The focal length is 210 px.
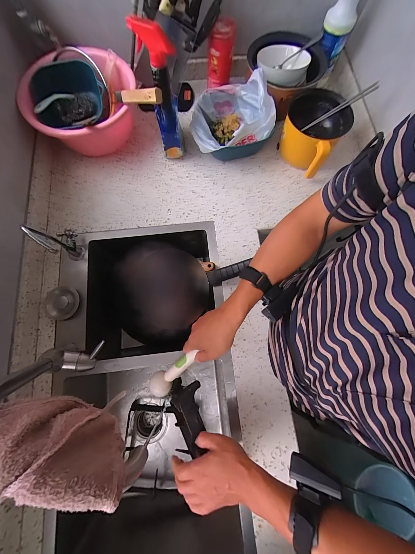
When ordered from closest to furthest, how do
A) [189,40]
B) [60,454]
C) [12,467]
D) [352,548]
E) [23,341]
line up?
[12,467], [60,454], [352,548], [23,341], [189,40]

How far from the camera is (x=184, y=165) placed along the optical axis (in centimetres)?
64.0

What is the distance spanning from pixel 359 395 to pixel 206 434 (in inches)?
11.28

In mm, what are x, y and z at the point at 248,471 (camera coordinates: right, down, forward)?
(66, 316, 341)

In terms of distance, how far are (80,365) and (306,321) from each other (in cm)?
44.3

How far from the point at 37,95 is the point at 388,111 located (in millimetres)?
978

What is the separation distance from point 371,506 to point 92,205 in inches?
62.23

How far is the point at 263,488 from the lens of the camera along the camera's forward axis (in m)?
0.322

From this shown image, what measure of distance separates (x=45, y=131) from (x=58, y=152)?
0.120 metres

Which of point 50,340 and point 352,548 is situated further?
point 50,340

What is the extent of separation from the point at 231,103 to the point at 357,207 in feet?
1.935

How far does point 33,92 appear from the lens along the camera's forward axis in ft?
1.826

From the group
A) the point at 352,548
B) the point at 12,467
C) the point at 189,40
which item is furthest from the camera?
the point at 189,40

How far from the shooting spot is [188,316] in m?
0.556

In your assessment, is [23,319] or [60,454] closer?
[60,454]

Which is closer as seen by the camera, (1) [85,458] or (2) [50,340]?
(1) [85,458]

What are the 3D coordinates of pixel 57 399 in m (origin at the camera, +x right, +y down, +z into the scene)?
(-0.165, 0.135, 0.231)

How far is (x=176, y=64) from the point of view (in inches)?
23.47

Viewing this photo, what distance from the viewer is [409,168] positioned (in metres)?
0.199

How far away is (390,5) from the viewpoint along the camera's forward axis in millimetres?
568

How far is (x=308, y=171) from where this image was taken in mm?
599

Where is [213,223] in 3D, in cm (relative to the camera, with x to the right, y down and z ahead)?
(1.8, -15.3, 60.6)

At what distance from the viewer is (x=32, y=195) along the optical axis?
0.546 meters
